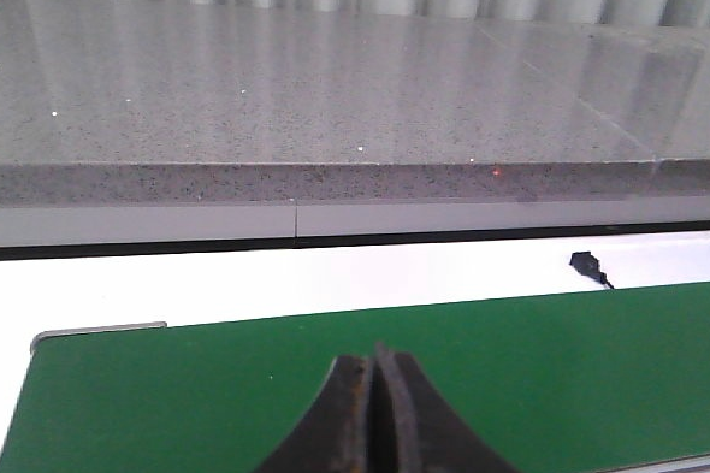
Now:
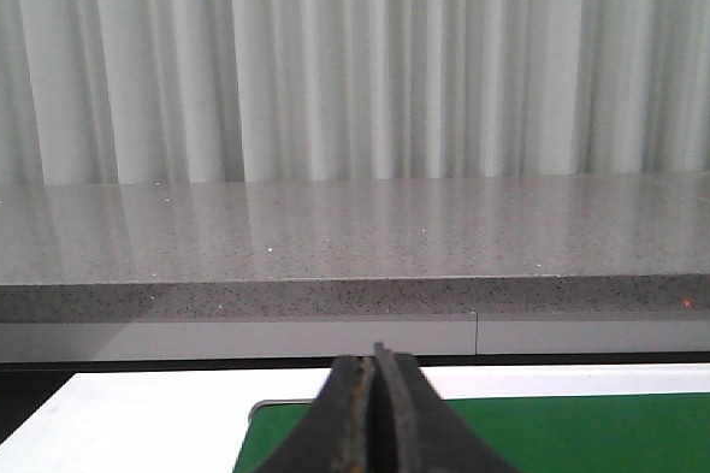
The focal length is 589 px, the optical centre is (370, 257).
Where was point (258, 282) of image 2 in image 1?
[37, 165]
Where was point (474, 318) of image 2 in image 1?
[293, 204]
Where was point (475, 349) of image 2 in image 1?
[295, 232]
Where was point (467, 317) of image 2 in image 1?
[286, 203]
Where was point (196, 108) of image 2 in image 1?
out of view
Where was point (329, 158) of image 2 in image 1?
out of view
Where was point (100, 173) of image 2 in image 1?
out of view
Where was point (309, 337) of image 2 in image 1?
[111, 224]
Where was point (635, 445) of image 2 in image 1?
[424, 362]
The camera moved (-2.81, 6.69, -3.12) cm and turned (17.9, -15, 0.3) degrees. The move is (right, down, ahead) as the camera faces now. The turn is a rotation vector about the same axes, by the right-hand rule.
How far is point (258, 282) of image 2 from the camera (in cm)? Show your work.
Match in image 1: (37, 165)
Lens distortion: small
Without the rotation = (37, 165) rotated by (-17.9, 15, -0.3) degrees = (218, 353)
Shift in y = 353 - 282 = 71 px
Pixels from centre = 353 - 257 = 96 px
Depth = (focal length * move down - pixels from centre * move ahead) / shift = (589 * 6.69 - 96 * (-3.12)) / 71 = (3940.41 - (-299.52)) / 71 = 4239.93 / 71 = 59.7 cm
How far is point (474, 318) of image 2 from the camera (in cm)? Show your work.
Match in image 1: (293, 204)
Lens distortion: small
Without the rotation = (293, 204) rotated by (-17.9, 15, -0.3) degrees = (450, 391)
Shift in y = 391 - 318 = 73 px
Pixels from centre = 391 - 257 = 134 px
Depth = (focal length * move down - pixels from centre * move ahead) / shift = (589 * 6.69 - 134 * (-3.12)) / 73 = (3940.41 - (-418.08)) / 73 = 4358.49 / 73 = 59.7 cm
